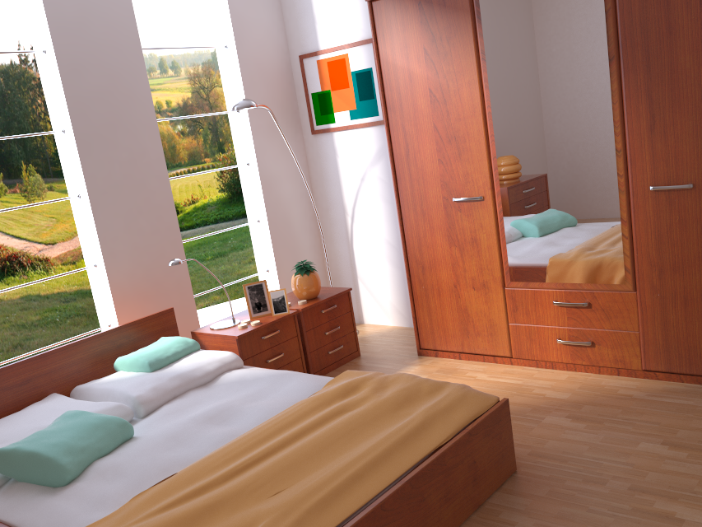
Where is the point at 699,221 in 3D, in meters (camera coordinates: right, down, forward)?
(1.49, -0.18, 3.06)

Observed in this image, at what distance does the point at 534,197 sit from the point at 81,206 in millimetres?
2332

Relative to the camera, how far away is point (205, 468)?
242 centimetres

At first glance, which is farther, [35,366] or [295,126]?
[295,126]

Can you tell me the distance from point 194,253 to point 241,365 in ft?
10.2

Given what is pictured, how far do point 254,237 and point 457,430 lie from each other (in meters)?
2.72

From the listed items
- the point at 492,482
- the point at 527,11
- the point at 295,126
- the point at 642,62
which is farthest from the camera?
the point at 295,126

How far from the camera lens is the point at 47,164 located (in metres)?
5.74

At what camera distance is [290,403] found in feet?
9.63

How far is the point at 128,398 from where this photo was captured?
124 inches

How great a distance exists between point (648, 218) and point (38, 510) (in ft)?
8.75

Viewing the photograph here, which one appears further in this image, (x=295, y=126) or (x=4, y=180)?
(x=4, y=180)

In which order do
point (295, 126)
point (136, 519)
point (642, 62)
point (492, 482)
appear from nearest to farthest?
point (136, 519) < point (492, 482) < point (642, 62) < point (295, 126)

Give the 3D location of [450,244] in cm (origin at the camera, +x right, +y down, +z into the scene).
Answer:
(54, -10, 391)

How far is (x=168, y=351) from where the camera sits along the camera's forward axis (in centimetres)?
351

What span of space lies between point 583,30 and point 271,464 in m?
2.26

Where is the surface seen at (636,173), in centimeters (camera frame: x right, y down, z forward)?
(126, -40, 319)

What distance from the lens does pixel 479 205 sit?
3739mm

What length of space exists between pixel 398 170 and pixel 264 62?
1.35 metres

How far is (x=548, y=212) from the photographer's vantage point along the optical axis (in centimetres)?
350

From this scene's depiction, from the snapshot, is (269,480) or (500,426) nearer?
(269,480)

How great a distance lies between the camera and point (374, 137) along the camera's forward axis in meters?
4.64

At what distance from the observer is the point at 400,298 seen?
4827 millimetres
